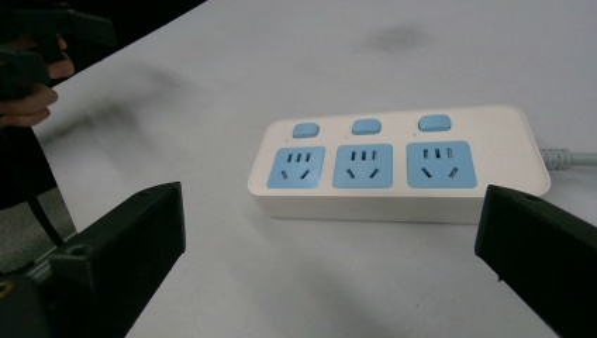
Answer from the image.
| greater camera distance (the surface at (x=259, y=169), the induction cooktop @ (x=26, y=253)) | can't see any induction cooktop |
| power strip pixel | (x=399, y=164) |
